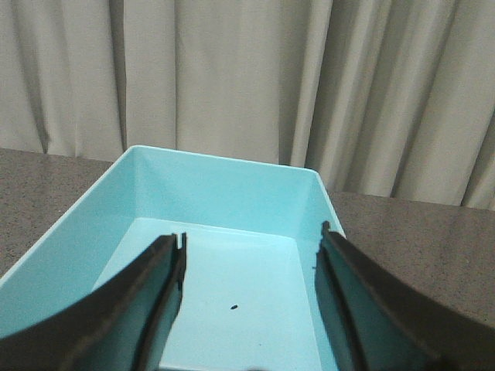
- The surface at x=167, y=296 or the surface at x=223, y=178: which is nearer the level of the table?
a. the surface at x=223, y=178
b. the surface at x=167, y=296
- a.
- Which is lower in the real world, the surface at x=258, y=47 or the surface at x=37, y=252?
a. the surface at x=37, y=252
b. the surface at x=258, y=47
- a.
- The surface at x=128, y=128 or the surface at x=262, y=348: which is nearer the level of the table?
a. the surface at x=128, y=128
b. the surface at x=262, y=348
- b.
